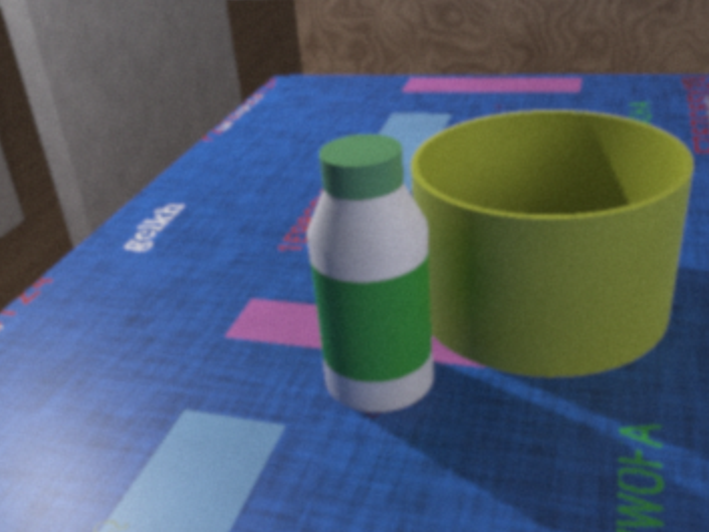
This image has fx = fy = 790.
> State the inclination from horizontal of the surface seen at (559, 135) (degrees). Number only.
89
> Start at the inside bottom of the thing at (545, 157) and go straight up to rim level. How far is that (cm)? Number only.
6.4
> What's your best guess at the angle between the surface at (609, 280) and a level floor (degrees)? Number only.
89
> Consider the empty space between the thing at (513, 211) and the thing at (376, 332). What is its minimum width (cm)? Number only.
1.1
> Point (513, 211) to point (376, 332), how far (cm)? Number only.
14.4
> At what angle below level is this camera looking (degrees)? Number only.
30
